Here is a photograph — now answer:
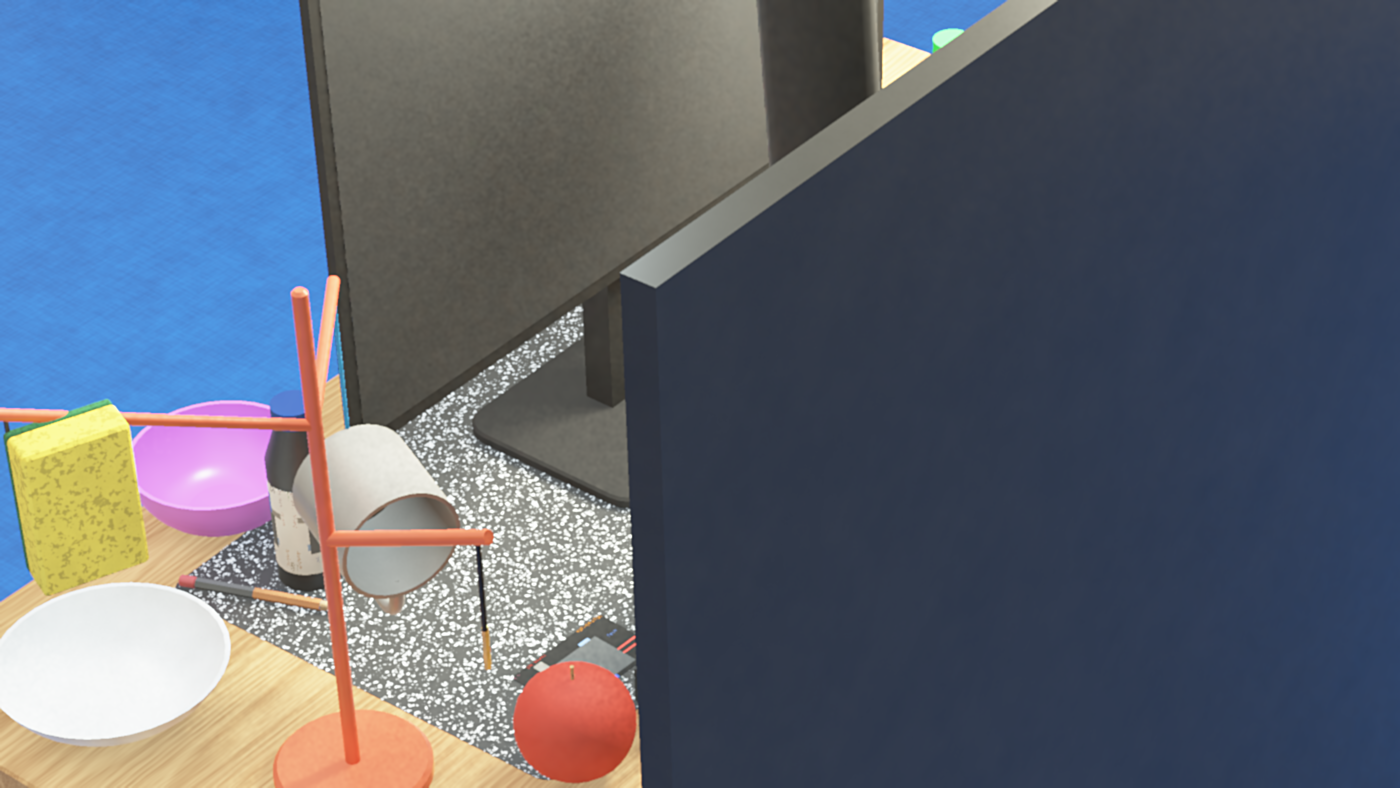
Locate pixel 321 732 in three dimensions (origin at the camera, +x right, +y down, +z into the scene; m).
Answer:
(-0.242, 0.217, 1.968)

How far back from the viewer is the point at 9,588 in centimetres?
328.6

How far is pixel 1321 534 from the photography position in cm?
211.5

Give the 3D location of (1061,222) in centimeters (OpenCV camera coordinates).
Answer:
(19.1, -9.0, 162.1)

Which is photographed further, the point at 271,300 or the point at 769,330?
the point at 271,300

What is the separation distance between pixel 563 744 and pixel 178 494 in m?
0.432

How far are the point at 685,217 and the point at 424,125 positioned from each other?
0.326 m

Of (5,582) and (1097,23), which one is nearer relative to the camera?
(1097,23)

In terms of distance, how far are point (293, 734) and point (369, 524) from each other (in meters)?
0.145

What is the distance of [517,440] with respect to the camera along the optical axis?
2227 millimetres

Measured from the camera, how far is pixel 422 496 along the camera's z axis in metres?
1.913

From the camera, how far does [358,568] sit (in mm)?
1961

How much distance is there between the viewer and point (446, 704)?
2008 mm

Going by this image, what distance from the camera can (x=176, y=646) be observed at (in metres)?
2.045

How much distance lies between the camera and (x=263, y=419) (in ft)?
5.810

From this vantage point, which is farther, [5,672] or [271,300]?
[271,300]

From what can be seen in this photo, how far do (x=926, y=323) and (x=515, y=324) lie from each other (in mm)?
614

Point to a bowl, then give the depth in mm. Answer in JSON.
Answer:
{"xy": [111, 663], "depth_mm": 2043}

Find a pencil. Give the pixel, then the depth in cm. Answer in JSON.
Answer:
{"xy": [252, 593], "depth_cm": 209.6}
